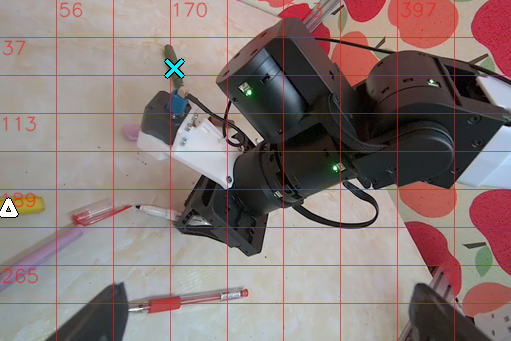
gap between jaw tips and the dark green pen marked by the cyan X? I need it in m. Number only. 0.385
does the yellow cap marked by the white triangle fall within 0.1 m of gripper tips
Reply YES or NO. NO
